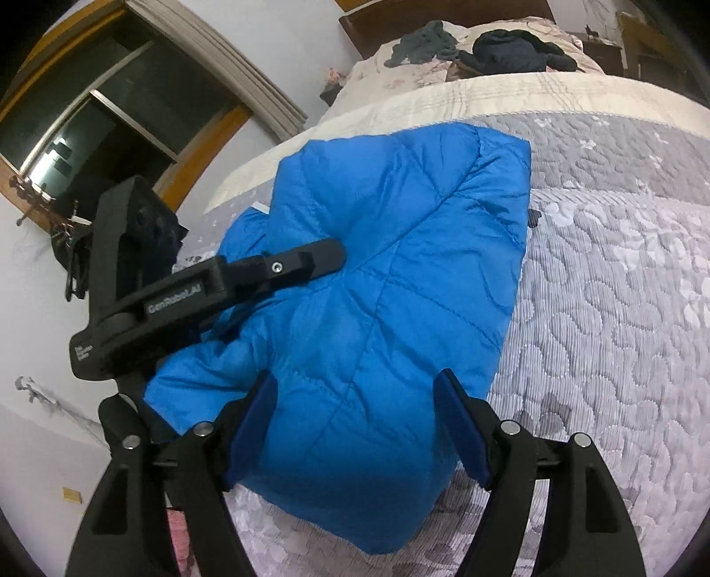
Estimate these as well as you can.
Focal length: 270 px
[request] depth from camera for pixel x=480, y=438
[reply] Approximately 2.8 inches.
[request] From this vantage point, how far off is pixel x=386, y=511?
[reply] Approximately 4.0 inches.
[request] what depth is pixel x=218, y=88 at
[reply] Approximately 53.1 inches.
[request] How far away does pixel x=509, y=310 sit from the point where this was shot?
[reply] Approximately 5.2 inches.
[request] What's the camera depth reading for pixel x=537, y=131?
[reply] Approximately 8.2 inches.
[request] Give me the depth of pixel x=198, y=274.
[reply] Approximately 3.6 inches.
[request] Can you tell how far pixel x=136, y=303 is from the camera?
[reply] Approximately 3.2 inches.
